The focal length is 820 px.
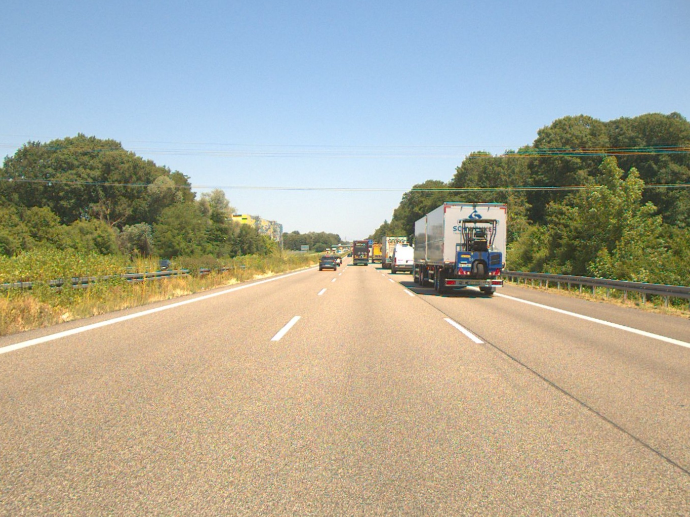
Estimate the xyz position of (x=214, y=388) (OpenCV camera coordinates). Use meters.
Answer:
(-1.50, 1.43, 9.48)

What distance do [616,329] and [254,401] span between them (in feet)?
37.3

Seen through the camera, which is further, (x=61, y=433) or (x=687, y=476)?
(x=61, y=433)

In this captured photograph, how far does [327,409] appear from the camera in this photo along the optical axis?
814 centimetres

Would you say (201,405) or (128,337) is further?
(128,337)

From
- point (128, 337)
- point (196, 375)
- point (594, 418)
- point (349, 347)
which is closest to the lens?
point (594, 418)

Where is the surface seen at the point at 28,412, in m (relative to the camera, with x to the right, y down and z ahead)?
(-3.06, 1.43, 8.07)

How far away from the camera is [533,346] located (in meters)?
14.1

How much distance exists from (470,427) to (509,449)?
770mm

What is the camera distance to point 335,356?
41.0 ft

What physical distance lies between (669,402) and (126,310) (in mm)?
16676

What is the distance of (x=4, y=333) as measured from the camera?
15538 millimetres

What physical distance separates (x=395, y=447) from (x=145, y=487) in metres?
2.09

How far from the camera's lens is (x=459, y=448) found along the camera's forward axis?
651 cm

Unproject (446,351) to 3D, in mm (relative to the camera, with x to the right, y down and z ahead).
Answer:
(1654, 1451, 13302)

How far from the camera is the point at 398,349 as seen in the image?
44.1 feet

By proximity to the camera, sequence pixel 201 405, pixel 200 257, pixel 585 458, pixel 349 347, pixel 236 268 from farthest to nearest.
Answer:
pixel 236 268
pixel 200 257
pixel 349 347
pixel 201 405
pixel 585 458

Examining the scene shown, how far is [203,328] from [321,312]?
5427 mm

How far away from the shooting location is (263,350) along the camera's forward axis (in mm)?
13253

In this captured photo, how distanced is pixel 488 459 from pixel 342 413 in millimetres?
2258

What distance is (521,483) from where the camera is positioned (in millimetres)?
5464

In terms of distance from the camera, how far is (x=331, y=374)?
10629mm

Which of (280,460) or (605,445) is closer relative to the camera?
(280,460)
